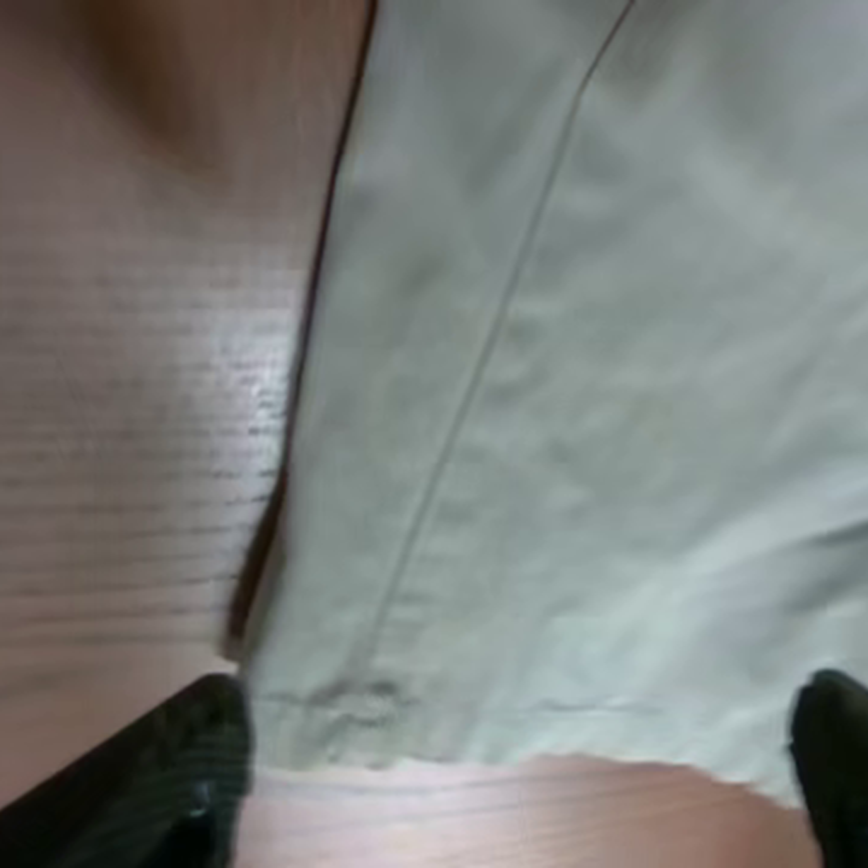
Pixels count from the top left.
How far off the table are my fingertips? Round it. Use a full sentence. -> To bring its tips level with the table, the hand must descend 0.09 m.
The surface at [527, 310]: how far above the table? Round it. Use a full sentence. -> The surface at [527, 310] is 0.00 m above the table.
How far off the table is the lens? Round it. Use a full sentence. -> The lens's height over the table is 0.15 m.
